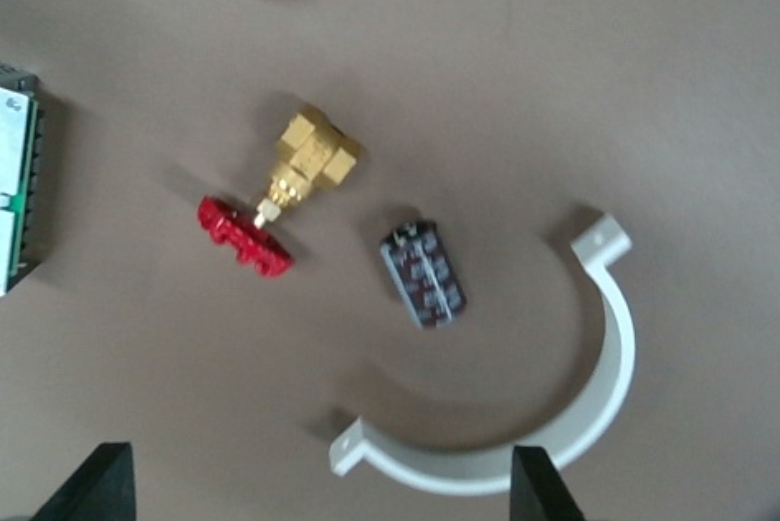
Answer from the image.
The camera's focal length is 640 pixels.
Tell me if the dark electrolytic capacitor at pixel (413, 252) is further right than the fingers.
(1) No (2) Yes
(2) Yes
How far forward is the white curved bracket at pixel (480, 472), measured from the fingertips along where the gripper points?
(1) 9 cm (2) 4 cm (3) 40 cm (4) 19 cm
(4) 19 cm
I'd like the distance from the camera to the dark electrolytic capacitor at pixel (413, 252).
(1) 3 cm (2) 30 cm (3) 14 cm (4) 7 cm
(2) 30 cm
To get my fingers lined up with the white curved bracket at pixel (480, 472), which way and how far do I move sideways?
(1) right: 8 cm (2) left: 8 cm
(1) right: 8 cm
